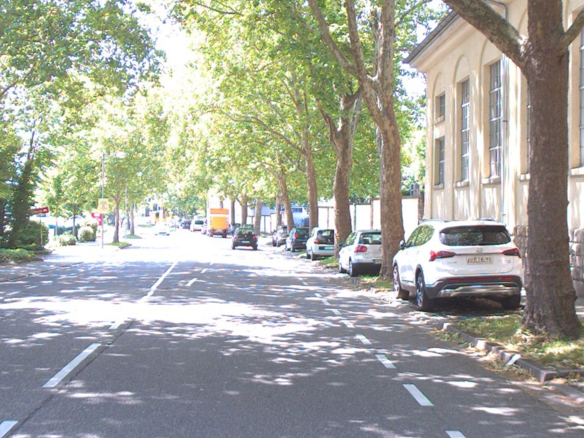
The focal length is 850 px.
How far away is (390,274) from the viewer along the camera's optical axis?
2323 centimetres

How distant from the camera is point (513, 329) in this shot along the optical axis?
1203 centimetres

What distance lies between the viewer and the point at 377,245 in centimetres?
2682

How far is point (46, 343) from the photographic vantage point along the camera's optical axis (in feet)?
36.1

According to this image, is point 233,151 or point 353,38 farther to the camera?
point 233,151

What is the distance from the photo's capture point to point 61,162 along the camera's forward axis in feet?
186

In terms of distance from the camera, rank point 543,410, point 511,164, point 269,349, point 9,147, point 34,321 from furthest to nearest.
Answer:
point 9,147
point 511,164
point 34,321
point 269,349
point 543,410

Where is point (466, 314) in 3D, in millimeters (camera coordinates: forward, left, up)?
(15451, -3150, -1644)

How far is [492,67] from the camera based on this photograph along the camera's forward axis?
84.4ft

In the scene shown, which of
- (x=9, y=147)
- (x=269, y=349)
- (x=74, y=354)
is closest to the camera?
(x=74, y=354)

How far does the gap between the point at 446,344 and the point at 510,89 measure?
1296 cm

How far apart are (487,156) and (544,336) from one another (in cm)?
1538

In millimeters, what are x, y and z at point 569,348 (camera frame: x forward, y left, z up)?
(10220, -3310, -1476)

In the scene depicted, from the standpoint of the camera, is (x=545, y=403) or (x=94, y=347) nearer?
(x=545, y=403)

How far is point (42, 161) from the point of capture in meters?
47.4

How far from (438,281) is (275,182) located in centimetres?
4706

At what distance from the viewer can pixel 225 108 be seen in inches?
1770

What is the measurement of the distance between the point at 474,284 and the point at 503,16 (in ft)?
18.1

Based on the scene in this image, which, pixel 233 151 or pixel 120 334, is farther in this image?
pixel 233 151

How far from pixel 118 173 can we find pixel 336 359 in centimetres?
5177

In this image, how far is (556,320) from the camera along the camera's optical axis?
11.2m

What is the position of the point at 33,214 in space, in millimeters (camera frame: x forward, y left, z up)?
(46706, 14227, 223)

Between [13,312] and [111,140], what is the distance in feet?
145
